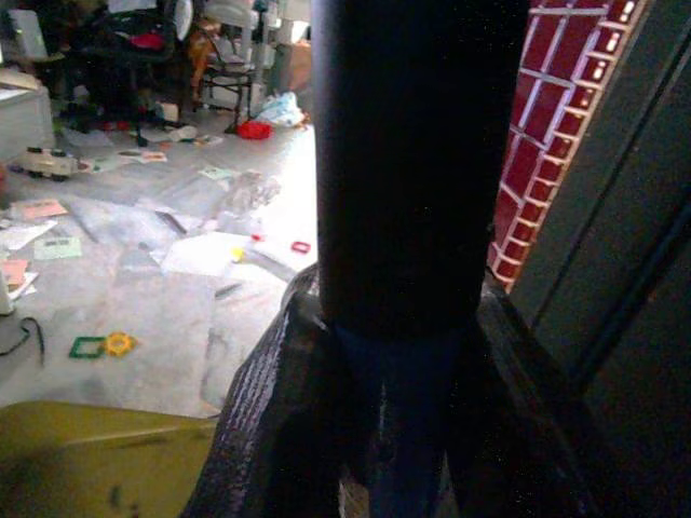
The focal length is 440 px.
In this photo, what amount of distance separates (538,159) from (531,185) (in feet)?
0.08

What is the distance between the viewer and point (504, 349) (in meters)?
0.06

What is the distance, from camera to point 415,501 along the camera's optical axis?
0.08 m

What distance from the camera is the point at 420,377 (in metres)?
0.07

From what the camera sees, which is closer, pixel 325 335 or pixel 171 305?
pixel 325 335

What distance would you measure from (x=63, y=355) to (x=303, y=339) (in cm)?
119.7

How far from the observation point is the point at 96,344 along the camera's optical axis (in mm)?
1081

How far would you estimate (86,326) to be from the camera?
1128 millimetres

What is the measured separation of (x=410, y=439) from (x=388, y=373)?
0.01 metres

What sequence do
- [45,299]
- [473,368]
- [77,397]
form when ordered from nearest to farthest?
[473,368] < [77,397] < [45,299]

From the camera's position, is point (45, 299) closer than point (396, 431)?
No

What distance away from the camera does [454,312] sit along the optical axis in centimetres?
6.3

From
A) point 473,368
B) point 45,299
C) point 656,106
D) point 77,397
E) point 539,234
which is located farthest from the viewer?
point 45,299

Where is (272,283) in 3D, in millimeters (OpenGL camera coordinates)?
(-237, -93, -1439)

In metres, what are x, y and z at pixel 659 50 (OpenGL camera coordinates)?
(0.215, 0.140, -0.303)

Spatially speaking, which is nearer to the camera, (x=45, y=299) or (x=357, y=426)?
(x=357, y=426)

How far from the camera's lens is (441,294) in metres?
0.06

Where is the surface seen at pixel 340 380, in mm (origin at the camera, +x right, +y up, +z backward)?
(-1, -18, -64)

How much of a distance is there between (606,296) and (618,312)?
0.060 ft

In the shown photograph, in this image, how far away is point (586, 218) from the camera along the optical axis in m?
0.37

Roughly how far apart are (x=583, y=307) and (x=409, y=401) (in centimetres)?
39.8

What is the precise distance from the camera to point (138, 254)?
144.2 cm

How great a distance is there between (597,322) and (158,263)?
1308 mm
